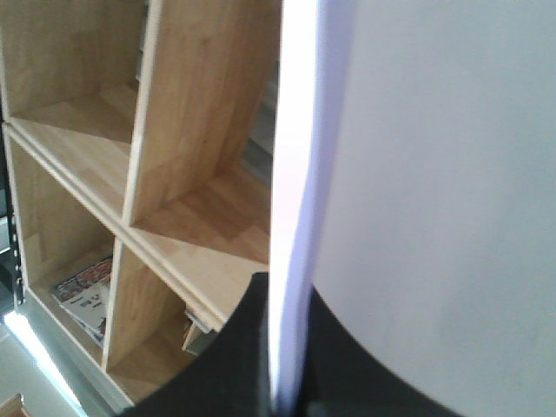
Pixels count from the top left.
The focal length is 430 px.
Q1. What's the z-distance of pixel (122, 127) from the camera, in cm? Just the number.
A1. 88.2

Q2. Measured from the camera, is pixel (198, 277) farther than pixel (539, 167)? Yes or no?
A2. Yes

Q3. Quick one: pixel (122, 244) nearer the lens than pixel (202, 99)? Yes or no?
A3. No

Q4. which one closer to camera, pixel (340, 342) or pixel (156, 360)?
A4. pixel (340, 342)

